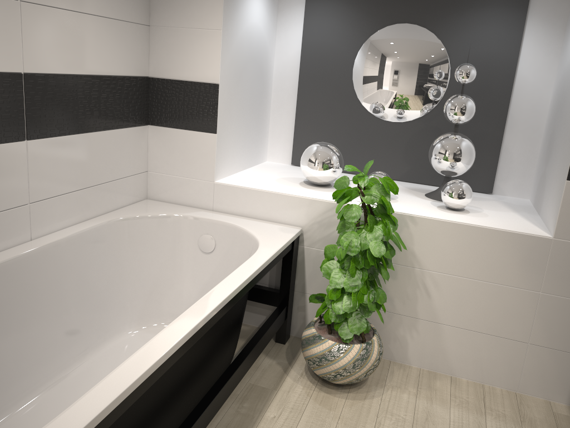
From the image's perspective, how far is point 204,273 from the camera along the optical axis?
2796mm

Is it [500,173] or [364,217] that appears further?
[500,173]

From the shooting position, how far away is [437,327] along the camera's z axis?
8.57 ft

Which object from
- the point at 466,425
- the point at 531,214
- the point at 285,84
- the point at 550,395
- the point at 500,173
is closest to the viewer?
the point at 466,425

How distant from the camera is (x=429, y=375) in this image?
263 cm

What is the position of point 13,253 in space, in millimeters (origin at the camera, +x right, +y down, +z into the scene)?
(-1129, 233, 2052)

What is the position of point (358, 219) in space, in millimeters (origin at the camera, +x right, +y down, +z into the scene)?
(332, 100, 2239)

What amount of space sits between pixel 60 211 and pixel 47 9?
0.91 metres

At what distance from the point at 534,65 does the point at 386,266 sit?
1.60 metres

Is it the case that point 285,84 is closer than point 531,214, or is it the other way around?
point 531,214

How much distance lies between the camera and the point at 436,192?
2.93 meters

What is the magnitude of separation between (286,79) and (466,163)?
1375 mm

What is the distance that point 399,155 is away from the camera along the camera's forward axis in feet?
10.8

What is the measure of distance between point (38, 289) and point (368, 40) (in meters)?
2.39

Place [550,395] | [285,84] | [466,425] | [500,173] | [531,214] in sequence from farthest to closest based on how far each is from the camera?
[285,84] > [500,173] > [531,214] > [550,395] > [466,425]

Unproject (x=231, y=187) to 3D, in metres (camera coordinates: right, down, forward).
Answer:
(-0.31, -0.06, 2.84)

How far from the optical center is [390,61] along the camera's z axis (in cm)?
314

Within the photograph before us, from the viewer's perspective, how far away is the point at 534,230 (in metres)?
2.42

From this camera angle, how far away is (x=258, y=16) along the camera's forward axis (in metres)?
3.08

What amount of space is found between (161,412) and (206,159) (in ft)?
4.84

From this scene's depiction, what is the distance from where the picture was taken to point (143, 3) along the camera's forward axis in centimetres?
270

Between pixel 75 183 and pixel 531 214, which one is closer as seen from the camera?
pixel 75 183

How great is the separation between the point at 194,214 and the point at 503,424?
188cm
